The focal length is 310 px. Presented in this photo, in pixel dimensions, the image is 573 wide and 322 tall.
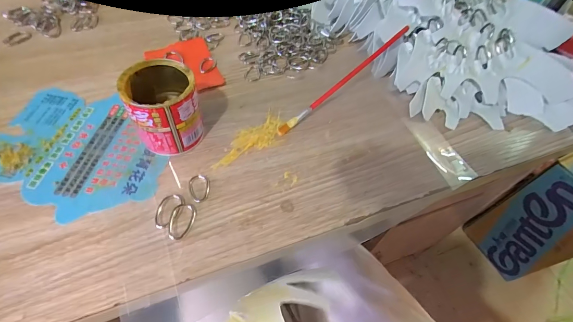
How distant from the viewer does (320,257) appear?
0.443m

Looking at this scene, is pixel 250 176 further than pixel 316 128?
No

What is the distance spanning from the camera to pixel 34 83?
1.152 ft

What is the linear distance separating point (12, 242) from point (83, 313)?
8.8cm

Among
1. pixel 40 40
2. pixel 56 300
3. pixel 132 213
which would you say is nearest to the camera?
pixel 56 300

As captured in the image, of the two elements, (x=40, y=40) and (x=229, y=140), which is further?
(x=40, y=40)

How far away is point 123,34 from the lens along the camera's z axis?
1.358ft

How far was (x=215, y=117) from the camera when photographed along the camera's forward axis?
1.120ft

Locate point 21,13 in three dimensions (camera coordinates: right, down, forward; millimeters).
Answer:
(-361, -201, 417)

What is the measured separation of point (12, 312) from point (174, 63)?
23.0cm

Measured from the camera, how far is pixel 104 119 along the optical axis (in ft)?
1.077

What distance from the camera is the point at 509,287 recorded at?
0.846m

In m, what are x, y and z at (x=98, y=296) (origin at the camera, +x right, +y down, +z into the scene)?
(-0.141, 0.102, 0.230)

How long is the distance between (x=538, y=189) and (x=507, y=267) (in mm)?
283

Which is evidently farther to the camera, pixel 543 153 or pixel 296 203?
pixel 543 153

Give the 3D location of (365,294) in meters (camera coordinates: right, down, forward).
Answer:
(0.104, 0.176, 0.403)

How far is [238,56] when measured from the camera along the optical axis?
0.403 meters

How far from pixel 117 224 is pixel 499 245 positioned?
0.951 m

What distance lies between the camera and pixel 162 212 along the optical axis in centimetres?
26.9

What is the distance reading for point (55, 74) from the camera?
36.3cm

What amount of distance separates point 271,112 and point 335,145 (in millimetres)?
82

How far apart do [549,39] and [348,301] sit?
1.333ft

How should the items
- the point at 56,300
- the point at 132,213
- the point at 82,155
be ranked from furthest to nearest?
the point at 82,155 > the point at 132,213 > the point at 56,300
